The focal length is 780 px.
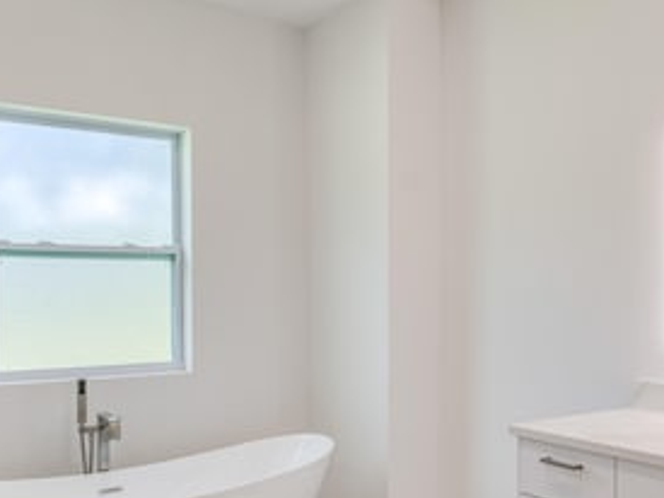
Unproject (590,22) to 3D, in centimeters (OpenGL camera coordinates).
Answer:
(101, 87, -300)

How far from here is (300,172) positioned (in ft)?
14.3

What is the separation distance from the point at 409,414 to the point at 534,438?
1.42 metres

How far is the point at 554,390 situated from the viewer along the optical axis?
120 inches

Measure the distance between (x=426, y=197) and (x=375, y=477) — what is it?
1356mm

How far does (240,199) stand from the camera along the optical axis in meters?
4.18

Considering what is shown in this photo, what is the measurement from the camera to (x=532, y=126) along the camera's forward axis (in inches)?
128

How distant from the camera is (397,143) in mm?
3686

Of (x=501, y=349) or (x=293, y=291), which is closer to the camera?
(x=501, y=349)

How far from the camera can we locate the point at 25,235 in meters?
3.78

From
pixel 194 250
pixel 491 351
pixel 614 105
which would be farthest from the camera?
pixel 194 250

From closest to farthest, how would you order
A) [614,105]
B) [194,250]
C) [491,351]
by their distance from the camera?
[614,105] < [491,351] < [194,250]

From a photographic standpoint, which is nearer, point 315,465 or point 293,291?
point 315,465

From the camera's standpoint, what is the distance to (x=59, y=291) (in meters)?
3.86

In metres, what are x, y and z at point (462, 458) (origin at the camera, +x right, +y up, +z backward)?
(0.61, -0.97, -3.54)

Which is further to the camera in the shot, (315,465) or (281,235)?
(281,235)

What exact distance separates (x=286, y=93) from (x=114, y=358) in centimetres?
162

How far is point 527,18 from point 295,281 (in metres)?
1.82

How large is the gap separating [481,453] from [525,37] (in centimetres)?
182

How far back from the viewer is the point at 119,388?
150 inches

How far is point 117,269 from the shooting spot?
13.2ft

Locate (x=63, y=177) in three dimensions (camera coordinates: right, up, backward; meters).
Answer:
(-1.20, 0.31, -3.89)

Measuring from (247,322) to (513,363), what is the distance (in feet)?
4.90
